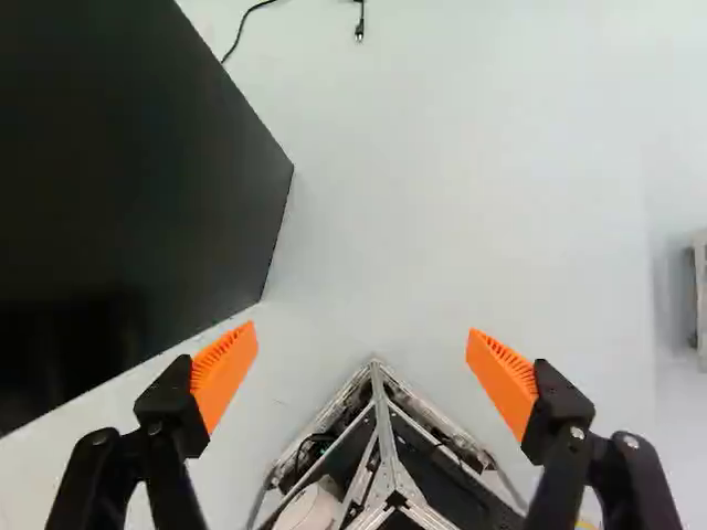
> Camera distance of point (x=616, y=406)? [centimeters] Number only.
94.0
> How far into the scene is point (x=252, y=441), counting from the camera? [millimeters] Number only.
898
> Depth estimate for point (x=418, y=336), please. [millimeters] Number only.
906
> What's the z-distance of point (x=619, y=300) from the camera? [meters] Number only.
0.914
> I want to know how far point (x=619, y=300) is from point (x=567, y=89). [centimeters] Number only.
73.9
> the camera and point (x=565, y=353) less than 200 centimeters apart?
Yes
